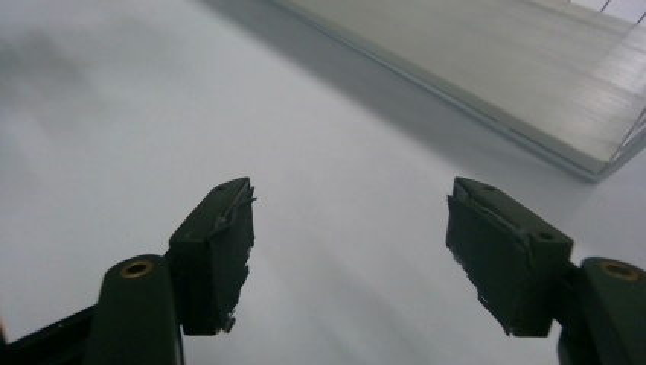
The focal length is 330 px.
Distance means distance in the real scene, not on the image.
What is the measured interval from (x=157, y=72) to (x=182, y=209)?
0.133 meters

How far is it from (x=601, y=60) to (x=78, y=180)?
352 millimetres

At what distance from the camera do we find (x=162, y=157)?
0.210 m

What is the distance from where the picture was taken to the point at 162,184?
0.198 m

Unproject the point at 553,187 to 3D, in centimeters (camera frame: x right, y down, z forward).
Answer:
(13.1, 0.3, 18.6)

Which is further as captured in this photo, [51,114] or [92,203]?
[51,114]

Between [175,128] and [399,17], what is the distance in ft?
0.631

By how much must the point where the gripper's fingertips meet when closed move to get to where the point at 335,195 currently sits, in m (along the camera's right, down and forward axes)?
(-0.001, 0.001, 0.077)

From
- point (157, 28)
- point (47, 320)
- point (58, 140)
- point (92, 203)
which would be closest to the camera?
point (47, 320)

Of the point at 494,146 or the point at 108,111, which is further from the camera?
the point at 108,111

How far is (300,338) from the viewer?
0.148 meters

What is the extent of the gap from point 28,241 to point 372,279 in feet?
0.615

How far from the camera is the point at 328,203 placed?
0.613 ft

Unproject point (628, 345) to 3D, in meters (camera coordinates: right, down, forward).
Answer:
(0.043, 0.023, 0.047)

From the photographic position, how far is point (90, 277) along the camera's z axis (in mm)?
167

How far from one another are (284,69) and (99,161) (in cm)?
14.2

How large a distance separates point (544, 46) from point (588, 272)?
23.6 centimetres

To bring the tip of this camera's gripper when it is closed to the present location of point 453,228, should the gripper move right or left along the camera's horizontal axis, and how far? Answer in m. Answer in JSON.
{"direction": "right", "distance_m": 0.030}

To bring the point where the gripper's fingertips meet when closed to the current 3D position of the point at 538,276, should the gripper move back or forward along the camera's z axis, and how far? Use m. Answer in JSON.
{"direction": "back", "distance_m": 0.045}

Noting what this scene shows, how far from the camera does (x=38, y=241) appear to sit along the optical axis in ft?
0.591

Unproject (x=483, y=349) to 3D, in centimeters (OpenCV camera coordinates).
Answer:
(7.0, 7.3, 14.3)

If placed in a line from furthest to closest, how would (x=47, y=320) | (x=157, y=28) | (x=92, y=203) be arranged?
(x=157, y=28) > (x=92, y=203) > (x=47, y=320)

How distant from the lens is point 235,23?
0.293 metres

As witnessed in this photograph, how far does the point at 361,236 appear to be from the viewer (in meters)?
0.175

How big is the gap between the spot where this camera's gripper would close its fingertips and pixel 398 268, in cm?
7.0

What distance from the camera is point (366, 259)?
0.168m
